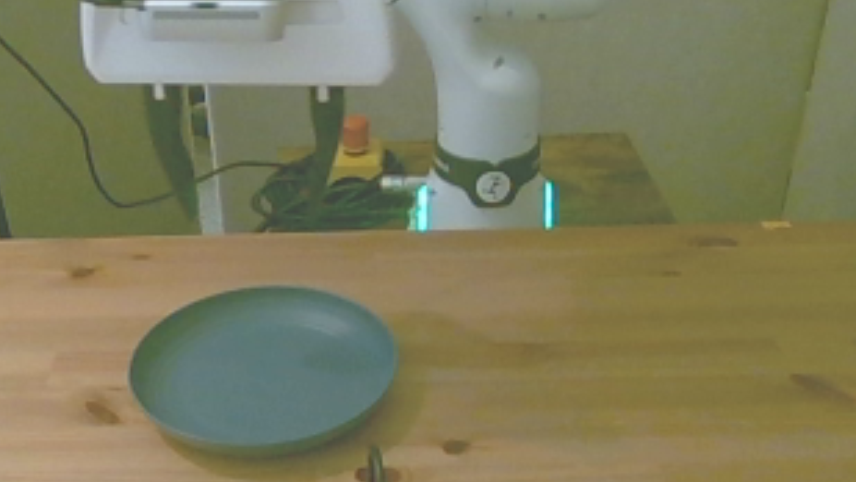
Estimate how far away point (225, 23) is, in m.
0.68
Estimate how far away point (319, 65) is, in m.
0.68
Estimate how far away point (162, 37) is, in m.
0.69
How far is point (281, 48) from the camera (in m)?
0.68
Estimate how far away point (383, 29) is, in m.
0.66
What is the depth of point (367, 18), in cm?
66.0
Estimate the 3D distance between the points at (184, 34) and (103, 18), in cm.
5.2
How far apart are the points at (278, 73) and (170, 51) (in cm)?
7.1
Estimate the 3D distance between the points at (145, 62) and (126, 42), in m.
0.02
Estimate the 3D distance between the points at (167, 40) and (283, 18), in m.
0.08
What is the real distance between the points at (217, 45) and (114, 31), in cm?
6.7
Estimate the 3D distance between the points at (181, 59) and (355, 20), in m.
0.12
